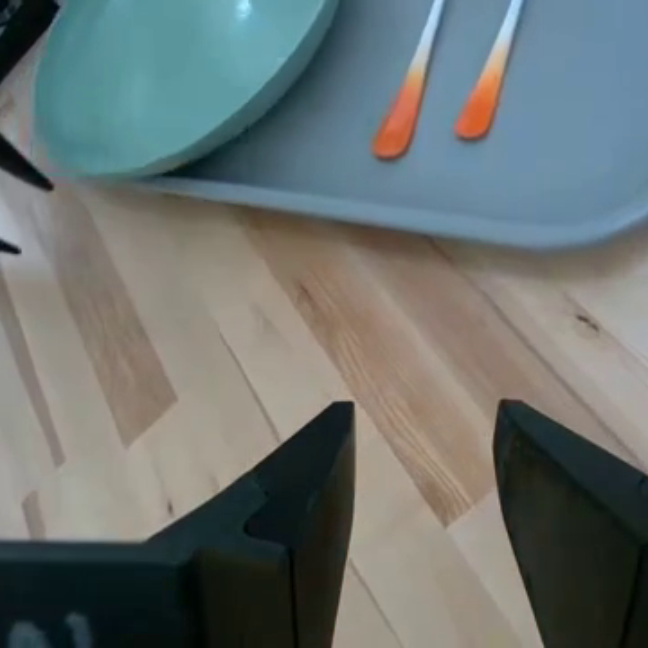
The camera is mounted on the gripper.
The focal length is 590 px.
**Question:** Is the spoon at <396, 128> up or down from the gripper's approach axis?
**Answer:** up

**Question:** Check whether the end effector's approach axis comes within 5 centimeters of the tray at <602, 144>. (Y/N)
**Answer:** N

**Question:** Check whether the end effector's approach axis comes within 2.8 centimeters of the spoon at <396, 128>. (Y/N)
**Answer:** N

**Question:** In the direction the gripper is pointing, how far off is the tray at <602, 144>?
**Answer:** 7.1 inches

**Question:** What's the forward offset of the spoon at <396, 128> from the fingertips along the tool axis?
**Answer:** 9.3 inches

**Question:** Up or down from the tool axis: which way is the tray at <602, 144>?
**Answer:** up

